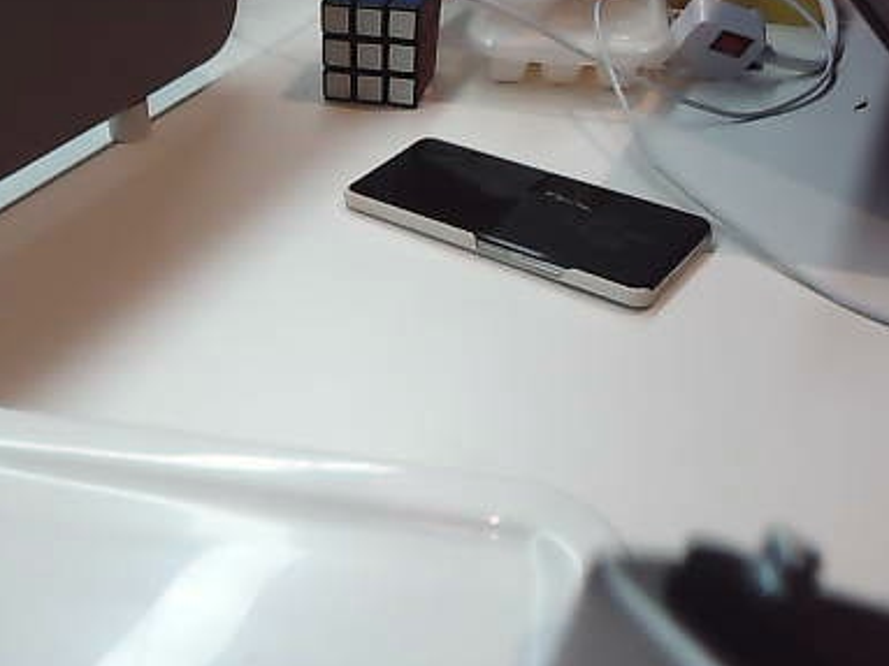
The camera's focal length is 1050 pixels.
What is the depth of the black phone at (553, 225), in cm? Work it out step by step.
True size ≈ 15.6 cm
Edge pixels: (379, 167), (683, 268)
Size in the image = sqrt((683 - 379)^2 + (268 - 167)^2) = 320 px
Depth = focal length * true size / size in the image = 1050 * 15.6 / 320 = 51.2 cm
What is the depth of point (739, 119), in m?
0.574
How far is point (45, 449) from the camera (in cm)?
15.9
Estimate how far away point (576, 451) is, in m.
0.384
